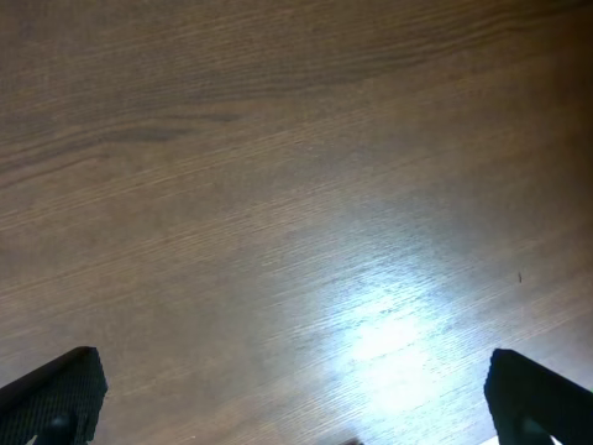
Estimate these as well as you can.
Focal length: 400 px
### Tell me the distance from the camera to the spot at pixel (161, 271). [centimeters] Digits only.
31.1

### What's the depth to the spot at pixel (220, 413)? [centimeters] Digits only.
34.2

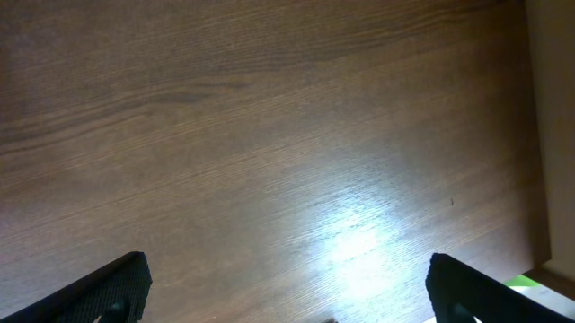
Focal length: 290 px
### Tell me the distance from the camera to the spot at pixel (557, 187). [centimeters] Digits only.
43.1

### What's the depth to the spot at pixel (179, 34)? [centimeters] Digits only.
28.7

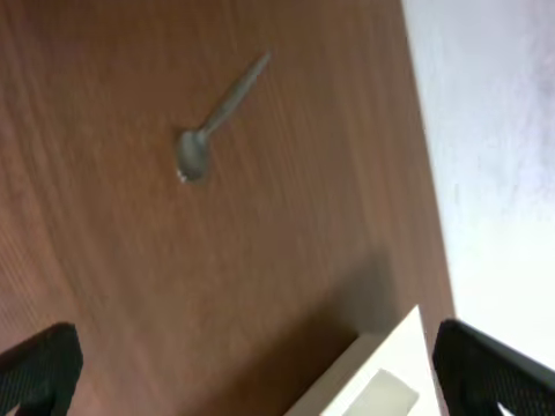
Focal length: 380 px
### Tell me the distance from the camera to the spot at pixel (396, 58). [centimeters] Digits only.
40.9

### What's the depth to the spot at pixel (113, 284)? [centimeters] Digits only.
21.6

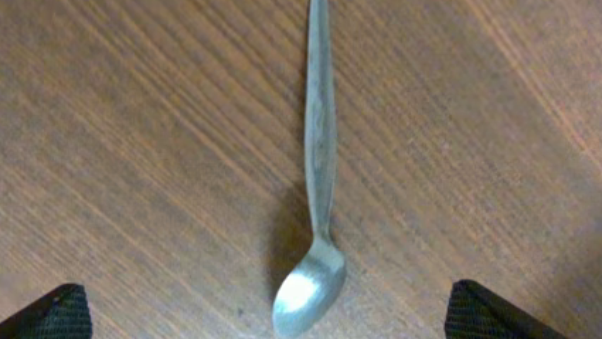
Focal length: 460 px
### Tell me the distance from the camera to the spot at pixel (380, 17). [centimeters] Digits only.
16.8

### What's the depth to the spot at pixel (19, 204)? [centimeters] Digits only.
15.2

